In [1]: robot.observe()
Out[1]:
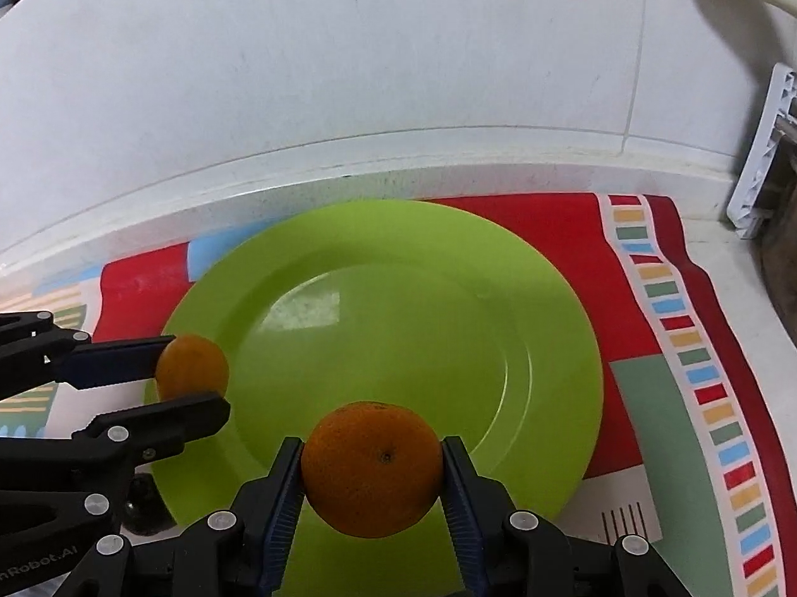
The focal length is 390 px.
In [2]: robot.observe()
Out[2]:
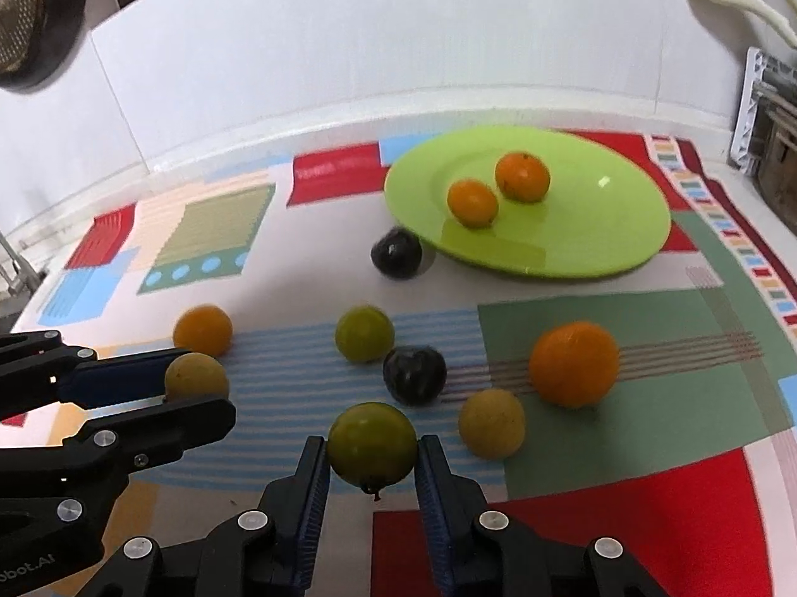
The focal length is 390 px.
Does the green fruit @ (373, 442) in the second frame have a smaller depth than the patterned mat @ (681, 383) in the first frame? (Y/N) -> Y
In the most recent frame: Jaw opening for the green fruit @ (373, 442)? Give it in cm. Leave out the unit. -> 2.6
